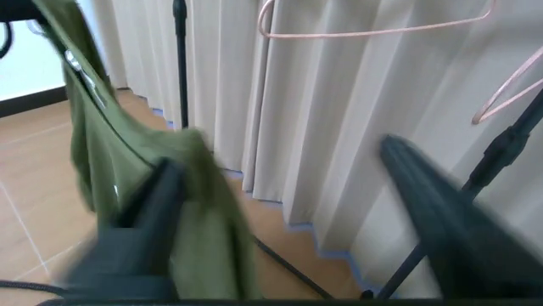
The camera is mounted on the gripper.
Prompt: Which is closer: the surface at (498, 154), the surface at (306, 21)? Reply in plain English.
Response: The surface at (498, 154) sits closer.

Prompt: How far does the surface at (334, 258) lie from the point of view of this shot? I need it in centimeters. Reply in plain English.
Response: It's roughly 103.8 cm from the lens.

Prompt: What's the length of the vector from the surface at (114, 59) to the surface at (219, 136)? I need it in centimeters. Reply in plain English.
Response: Approximately 70.8 cm.

